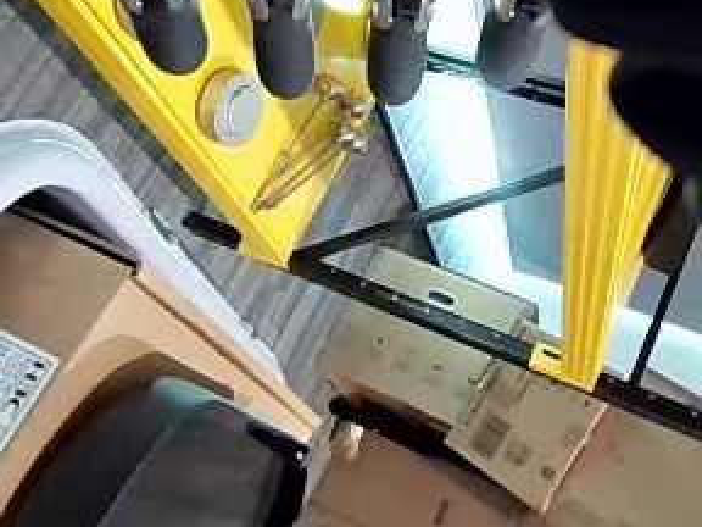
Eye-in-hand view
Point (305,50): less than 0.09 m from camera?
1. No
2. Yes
1. No
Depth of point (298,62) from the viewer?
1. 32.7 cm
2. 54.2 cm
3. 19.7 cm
3. 19.7 cm
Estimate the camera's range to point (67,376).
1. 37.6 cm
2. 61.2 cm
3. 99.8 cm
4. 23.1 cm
1. 37.6 cm
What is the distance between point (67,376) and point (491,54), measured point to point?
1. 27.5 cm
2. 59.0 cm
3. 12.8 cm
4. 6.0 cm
1. 27.5 cm
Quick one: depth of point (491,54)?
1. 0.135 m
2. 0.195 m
2. 0.195 m
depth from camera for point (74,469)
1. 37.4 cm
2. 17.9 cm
1. 37.4 cm
